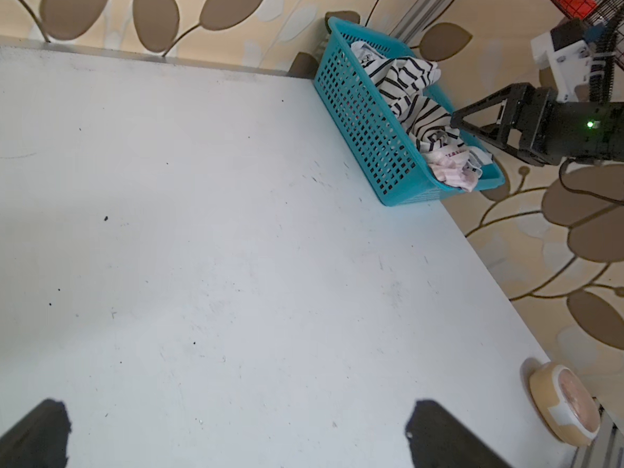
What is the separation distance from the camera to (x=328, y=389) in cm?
38.4

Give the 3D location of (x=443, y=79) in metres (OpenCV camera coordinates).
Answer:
(0.260, -0.301, 0.793)

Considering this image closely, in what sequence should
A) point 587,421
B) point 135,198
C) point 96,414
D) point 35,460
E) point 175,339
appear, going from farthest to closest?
point 587,421
point 135,198
point 175,339
point 96,414
point 35,460

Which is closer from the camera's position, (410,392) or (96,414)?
(96,414)

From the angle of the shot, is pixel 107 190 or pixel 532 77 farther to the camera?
pixel 532 77

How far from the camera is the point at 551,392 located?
59.3 centimetres

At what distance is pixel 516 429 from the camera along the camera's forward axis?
55.0cm

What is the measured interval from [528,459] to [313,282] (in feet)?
1.176

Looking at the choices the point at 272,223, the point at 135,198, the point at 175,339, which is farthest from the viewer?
the point at 272,223

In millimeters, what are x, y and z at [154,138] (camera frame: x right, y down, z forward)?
(-190, -108, 392)

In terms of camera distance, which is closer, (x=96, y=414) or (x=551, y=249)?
(x=96, y=414)

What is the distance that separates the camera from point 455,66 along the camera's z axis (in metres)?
0.774

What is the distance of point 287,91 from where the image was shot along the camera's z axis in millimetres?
625

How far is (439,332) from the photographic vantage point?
0.552 m

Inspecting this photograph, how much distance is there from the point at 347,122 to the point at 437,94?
0.780ft

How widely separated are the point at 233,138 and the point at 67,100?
8.29 inches

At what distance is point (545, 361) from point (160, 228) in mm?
669

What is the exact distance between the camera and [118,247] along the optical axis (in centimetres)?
30.5

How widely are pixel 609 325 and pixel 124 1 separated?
2.910ft

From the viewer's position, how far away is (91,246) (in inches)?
11.37

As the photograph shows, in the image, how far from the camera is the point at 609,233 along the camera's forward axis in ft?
2.261

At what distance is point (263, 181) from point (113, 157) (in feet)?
0.644

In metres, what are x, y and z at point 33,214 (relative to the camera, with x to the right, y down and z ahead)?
(-0.245, -0.016, 0.268)
